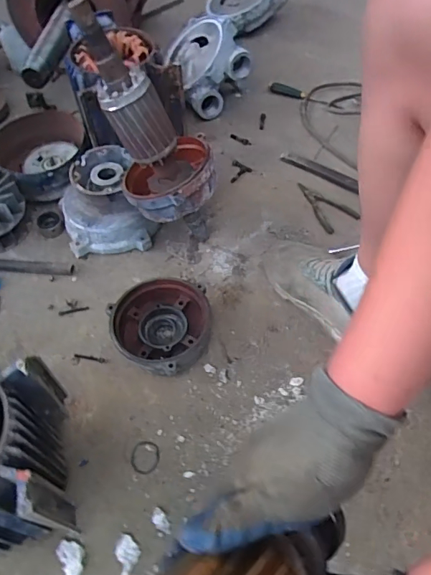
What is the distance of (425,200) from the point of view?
25.3 cm

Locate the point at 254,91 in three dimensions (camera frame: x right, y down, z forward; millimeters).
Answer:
(94, -476, 1118)

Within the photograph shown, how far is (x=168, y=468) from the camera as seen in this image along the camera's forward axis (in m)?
0.64

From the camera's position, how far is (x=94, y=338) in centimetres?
76.0

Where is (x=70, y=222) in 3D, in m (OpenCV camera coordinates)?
(-0.268, -0.120, 0.848)

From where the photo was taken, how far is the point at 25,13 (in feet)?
3.60

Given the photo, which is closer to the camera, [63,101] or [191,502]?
[191,502]

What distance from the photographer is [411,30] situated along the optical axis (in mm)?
328

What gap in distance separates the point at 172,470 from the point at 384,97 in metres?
0.53

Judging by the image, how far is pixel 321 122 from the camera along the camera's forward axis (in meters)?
1.03

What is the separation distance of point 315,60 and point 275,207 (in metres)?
0.50

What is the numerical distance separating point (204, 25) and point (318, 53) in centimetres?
32.2

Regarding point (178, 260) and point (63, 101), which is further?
point (63, 101)

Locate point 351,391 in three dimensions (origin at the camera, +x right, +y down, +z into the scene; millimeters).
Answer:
(82, 63, 271)

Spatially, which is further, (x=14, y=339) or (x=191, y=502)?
(x=14, y=339)

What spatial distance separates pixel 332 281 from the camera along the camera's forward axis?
2.207 feet

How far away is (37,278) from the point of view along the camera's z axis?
0.83 m

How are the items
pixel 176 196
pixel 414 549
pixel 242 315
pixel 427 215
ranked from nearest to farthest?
pixel 427 215
pixel 414 549
pixel 176 196
pixel 242 315

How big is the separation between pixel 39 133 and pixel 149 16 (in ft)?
1.78

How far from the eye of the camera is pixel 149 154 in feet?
2.30

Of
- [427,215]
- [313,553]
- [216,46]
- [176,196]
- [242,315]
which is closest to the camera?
[427,215]

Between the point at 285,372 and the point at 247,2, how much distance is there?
1.01m

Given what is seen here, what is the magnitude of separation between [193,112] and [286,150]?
250mm
